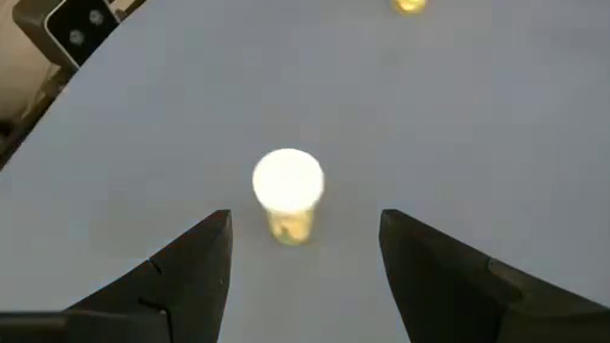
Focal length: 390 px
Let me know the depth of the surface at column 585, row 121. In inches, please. Maybe 9.1 in.
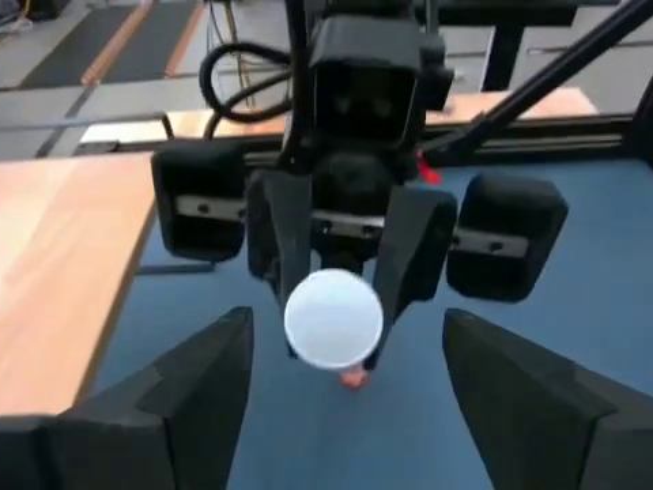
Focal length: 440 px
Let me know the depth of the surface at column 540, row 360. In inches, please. Maybe 3.0 in.
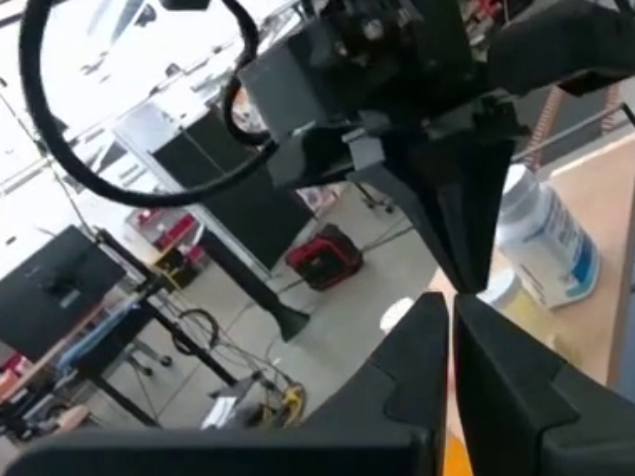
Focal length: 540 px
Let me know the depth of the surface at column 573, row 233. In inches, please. Maybe 12.4 in.
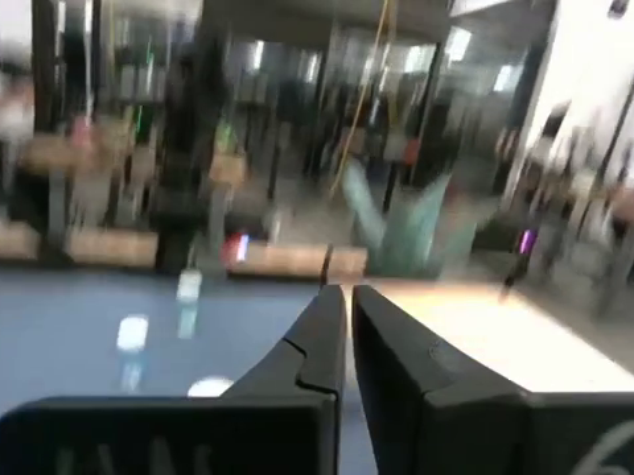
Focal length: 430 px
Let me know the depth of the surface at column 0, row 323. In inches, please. Maybe 19.7 in.
